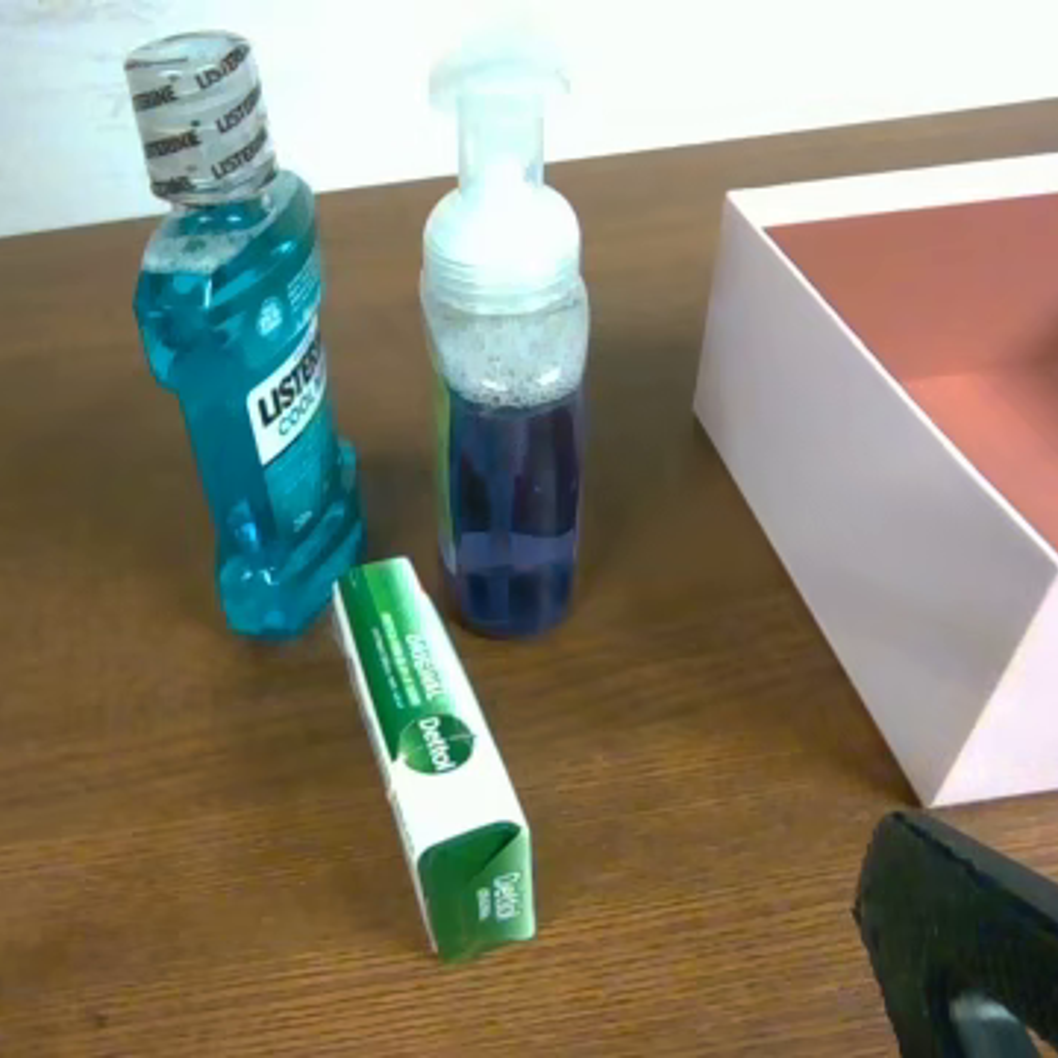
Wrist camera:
From the camera's view, to catch the teal mouthwash bottle at (x=227, y=295) before it topples sideways into the toothpaste, put the support on its right or left side?
right
Which direction, right or left, should a viewer glance to move from the toothpaste over to the teal mouthwash bottle at (x=227, y=295) in this picture?
left
